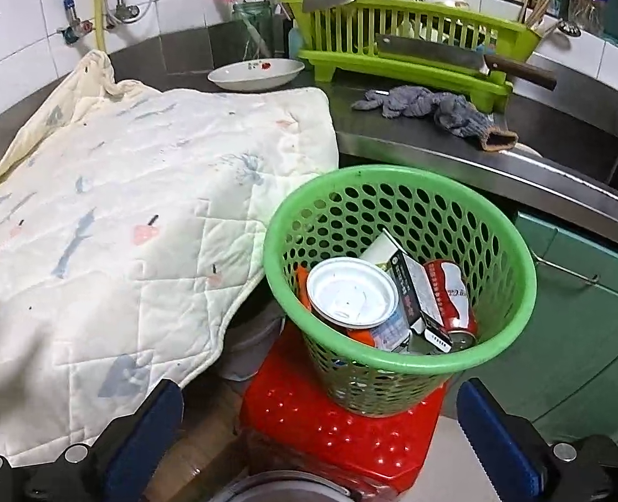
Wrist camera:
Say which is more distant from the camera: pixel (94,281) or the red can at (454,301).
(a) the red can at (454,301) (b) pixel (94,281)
(a)
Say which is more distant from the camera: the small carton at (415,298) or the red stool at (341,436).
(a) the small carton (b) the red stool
(b)
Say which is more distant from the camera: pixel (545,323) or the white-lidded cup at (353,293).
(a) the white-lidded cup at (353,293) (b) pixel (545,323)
(b)
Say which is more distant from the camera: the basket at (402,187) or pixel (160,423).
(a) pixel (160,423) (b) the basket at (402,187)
(b)
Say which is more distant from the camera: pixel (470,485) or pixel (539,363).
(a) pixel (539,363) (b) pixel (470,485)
(b)
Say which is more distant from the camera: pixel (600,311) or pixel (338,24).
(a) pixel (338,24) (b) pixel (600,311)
(a)
